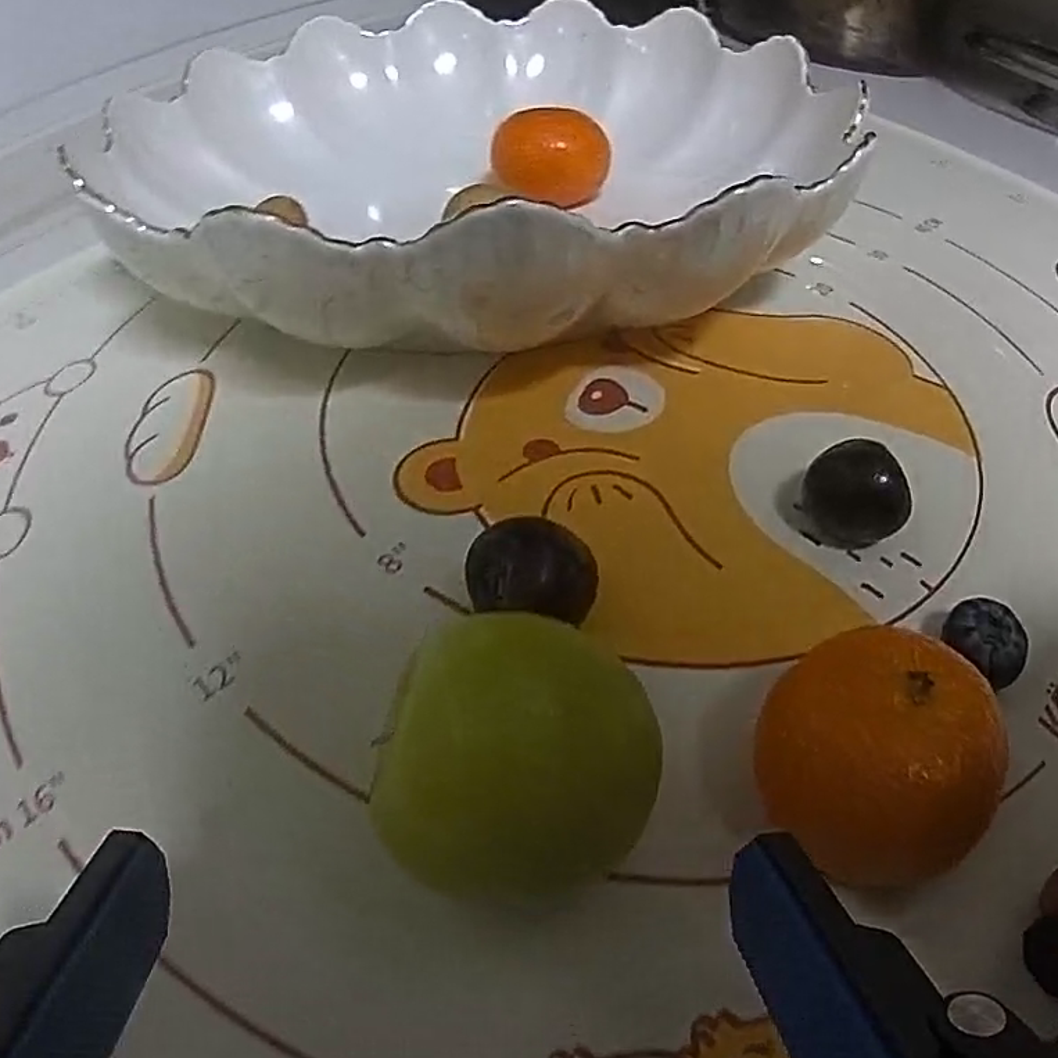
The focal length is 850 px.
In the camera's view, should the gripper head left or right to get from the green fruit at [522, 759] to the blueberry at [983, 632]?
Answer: right
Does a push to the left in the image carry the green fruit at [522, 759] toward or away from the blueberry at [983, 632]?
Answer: away from
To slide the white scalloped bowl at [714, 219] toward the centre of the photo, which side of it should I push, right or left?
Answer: right
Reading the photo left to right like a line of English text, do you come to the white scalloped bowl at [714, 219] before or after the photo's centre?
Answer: after
